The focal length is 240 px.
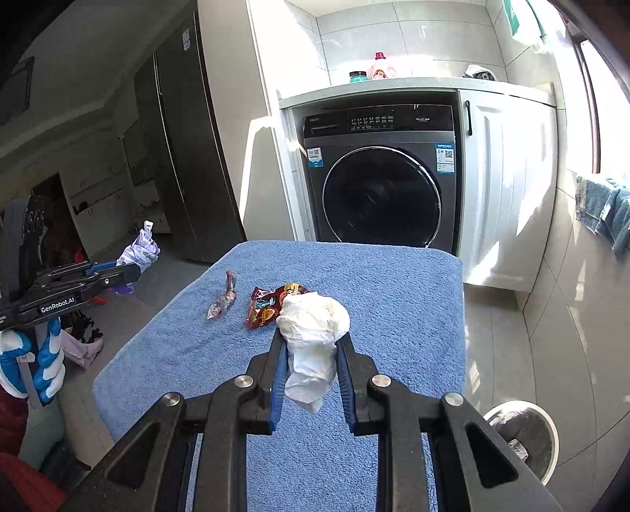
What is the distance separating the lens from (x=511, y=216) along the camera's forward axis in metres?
0.660

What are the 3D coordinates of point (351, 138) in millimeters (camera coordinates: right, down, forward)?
(147, -496, 782)

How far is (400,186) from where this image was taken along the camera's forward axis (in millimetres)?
788

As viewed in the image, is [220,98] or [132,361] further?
[220,98]

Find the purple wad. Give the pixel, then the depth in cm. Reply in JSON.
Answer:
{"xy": [140, 250], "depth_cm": 19.7}

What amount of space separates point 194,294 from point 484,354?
99.2cm

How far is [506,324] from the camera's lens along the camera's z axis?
31.09 inches

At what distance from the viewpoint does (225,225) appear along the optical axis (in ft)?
4.457

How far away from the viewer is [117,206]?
11.057ft

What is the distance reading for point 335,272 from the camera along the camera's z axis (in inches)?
19.52

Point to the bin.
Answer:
(551, 433)

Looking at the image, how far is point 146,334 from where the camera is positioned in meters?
0.411

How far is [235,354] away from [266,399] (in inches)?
12.07

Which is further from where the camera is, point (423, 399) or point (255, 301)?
point (255, 301)

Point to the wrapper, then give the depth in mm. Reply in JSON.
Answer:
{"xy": [224, 301], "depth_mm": 445}

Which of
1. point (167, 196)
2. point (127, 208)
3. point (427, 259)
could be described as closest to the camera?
point (427, 259)

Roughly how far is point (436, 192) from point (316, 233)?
593 millimetres

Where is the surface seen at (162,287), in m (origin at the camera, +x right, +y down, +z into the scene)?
(-1.149, 0.103, 1.616)

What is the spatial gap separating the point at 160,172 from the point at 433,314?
189.3 centimetres

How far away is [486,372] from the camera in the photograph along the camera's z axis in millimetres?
652

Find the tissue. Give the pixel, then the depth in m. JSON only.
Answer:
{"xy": [312, 319], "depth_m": 0.106}
